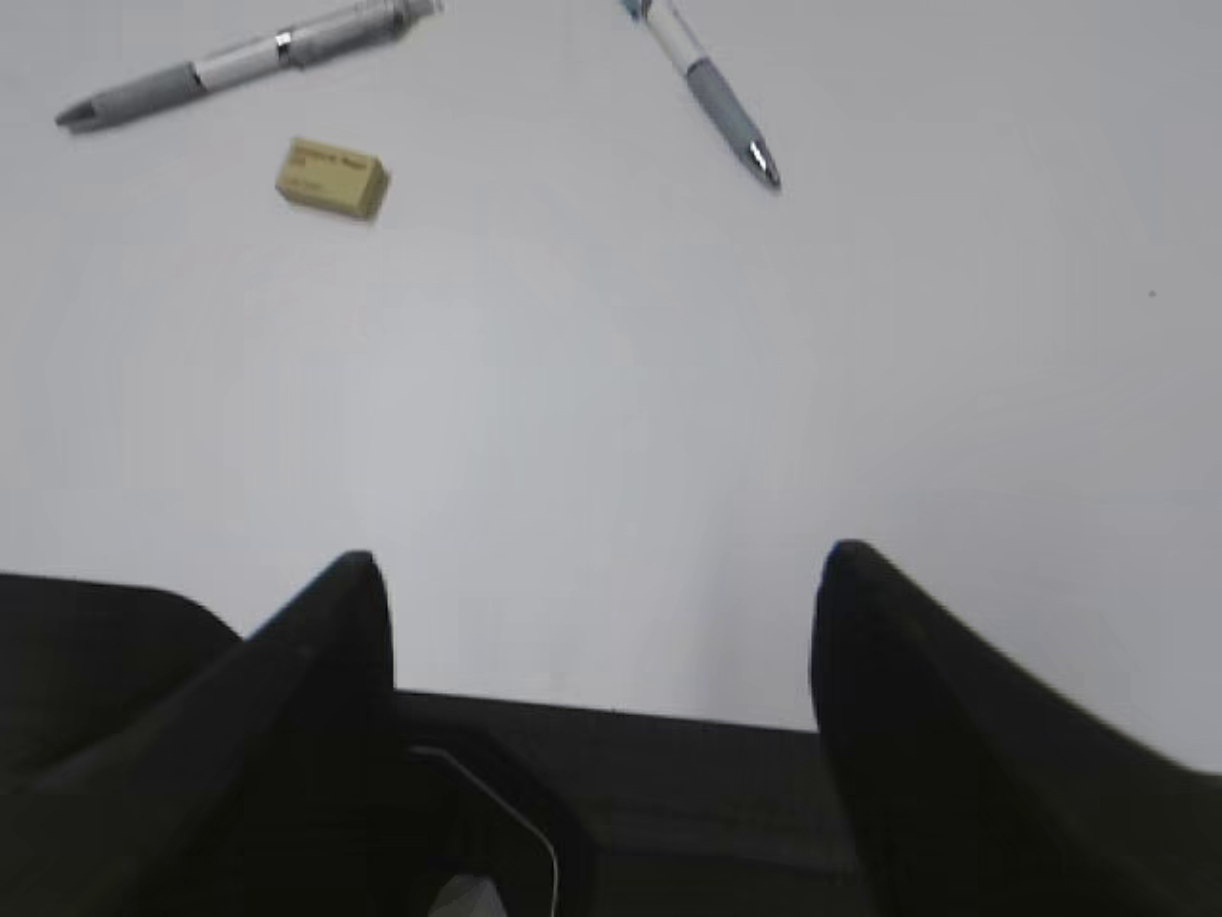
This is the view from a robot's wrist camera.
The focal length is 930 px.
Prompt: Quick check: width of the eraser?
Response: around 22 mm

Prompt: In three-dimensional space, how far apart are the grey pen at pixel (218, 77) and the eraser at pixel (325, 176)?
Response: around 63 mm

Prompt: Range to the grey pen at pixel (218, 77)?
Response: around 351 mm

